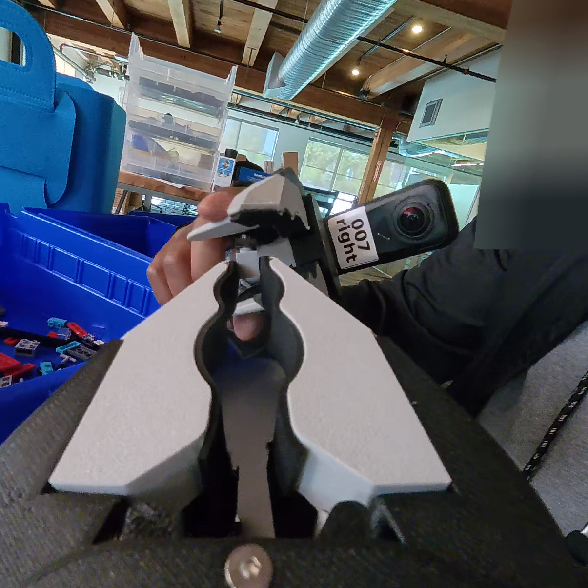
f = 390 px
**is the surface at [425, 22] nearer to camera compared to the surface at [33, 175]**
No

**is the surface at [298, 387] nearer to camera compared to the surface at [59, 373]**
Yes

**is the surface at [105, 426] nearer to camera compared to the surface at [369, 231]**
Yes

**In three-dimensional space, how far apart are the surface at [392, 208] and the surface at [425, 22]?**
5820 mm

**So how far away from us is the surface at [392, 208] in this picture?**
273 mm

**Could you work out the distance between the surface at [105, 426] and the surface at [369, 231]?**
239 mm

**In three-dimensional space, how far apart are the surface at [59, 373] and the surface at [298, 387]?**
210 mm

